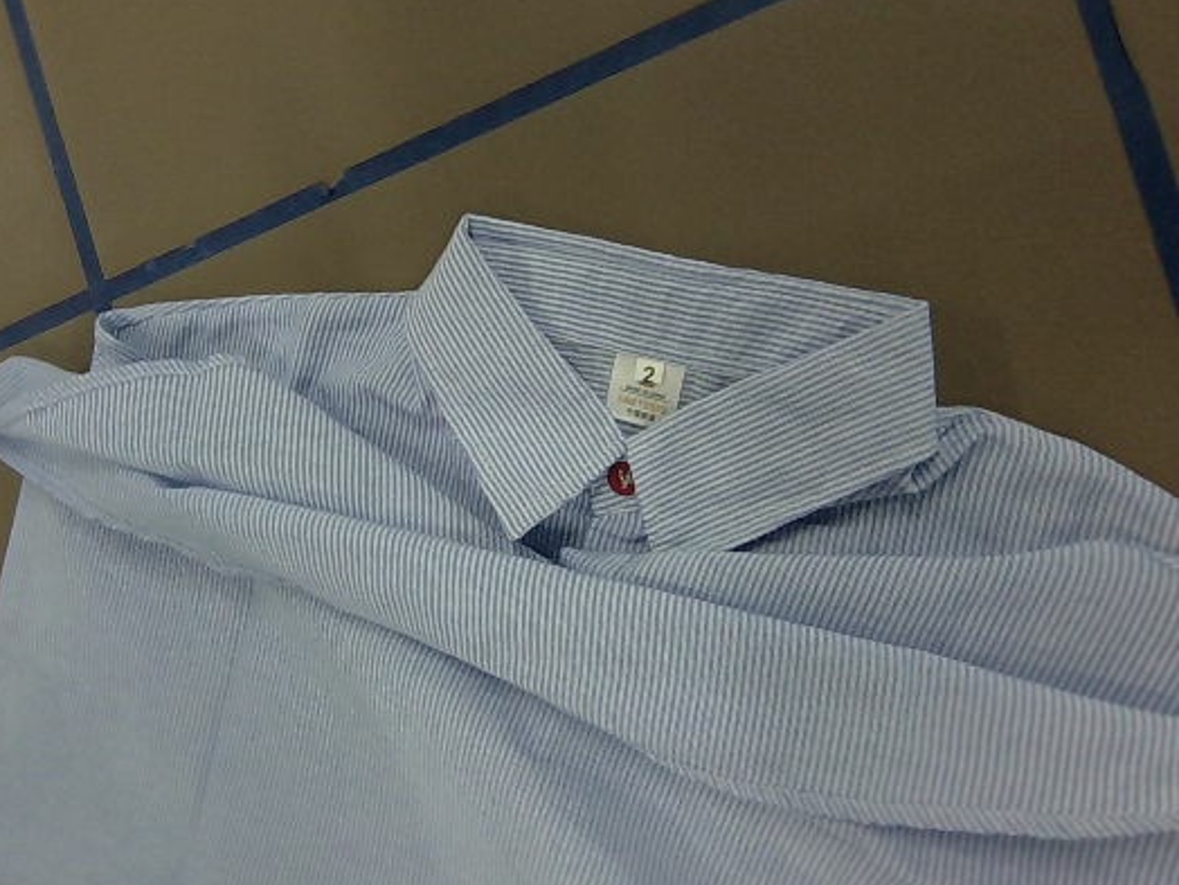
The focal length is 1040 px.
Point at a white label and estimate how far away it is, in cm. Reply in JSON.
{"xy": [646, 386], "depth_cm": 34.9}
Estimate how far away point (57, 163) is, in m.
0.471
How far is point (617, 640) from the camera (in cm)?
32.4
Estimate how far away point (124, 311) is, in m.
0.445
